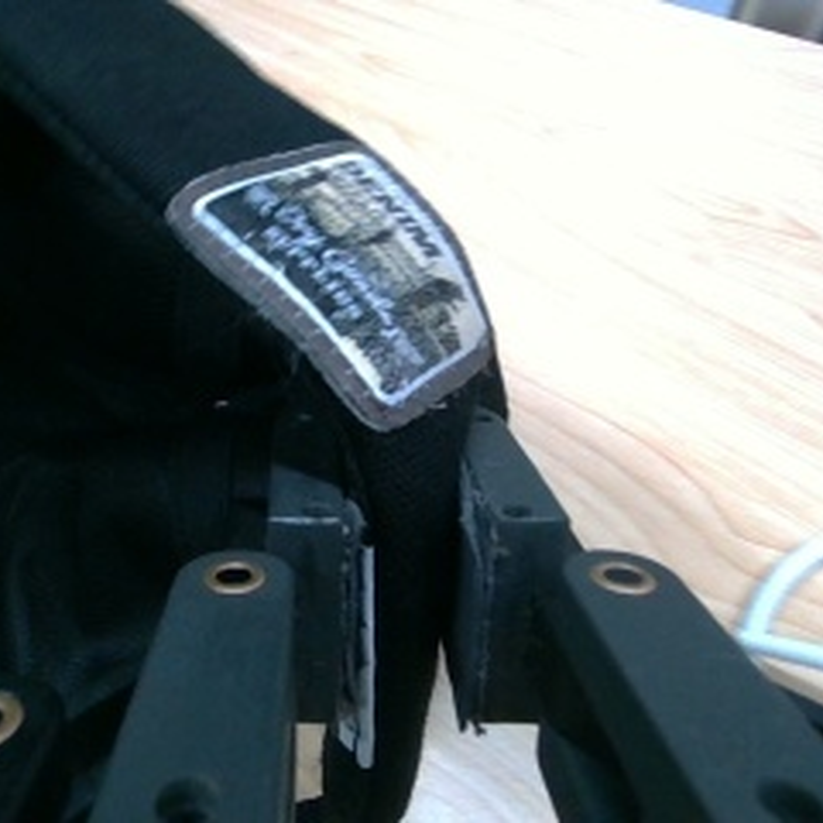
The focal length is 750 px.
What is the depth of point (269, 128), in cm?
8.8
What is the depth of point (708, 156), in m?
0.343
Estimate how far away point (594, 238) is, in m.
0.304
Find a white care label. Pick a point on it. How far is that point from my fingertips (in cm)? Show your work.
Where the fingertips would meet: pixel (376, 454), depth ~ 11.2 cm
White care label: pixel (306, 224), depth ~ 8.4 cm
Ahead = object depth - fingertip depth = 8.4 - 11.2 = -2.8 cm
Right of the fingertips ~ -1.0 cm
Down from the fingertips ~ -2.7 cm
Straight-line distance = sqrt(ahead**2 + right**2 + down**2) = sqrt((-2.8)**2 + (-1.0)**2 + (-2.7)**2) = 4.0 cm
